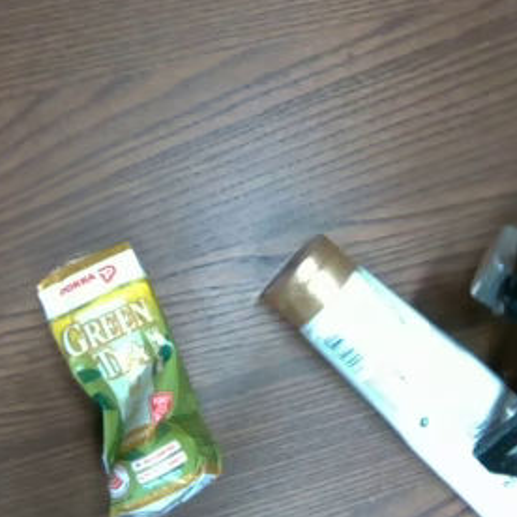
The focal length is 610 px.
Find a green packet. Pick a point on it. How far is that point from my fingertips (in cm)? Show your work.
Where the fingertips would meet: at (245, 459), depth ≈ 9.5 cm
Green packet: at (105, 317), depth ≈ 30.2 cm
Forward = object depth − fingertip depth = 30.2 − 9.5 = 20.7 cm
Right of the fingertips ≈ -7.1 cm
Down from the fingertips ≈ 0.3 cm
Distance = √(forward² + right² + down²) = √(20.7² + (-7.1)² + 0.3²) = 21.9 cm
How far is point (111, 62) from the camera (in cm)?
36.7
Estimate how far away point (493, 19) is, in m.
0.405
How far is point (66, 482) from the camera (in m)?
0.330
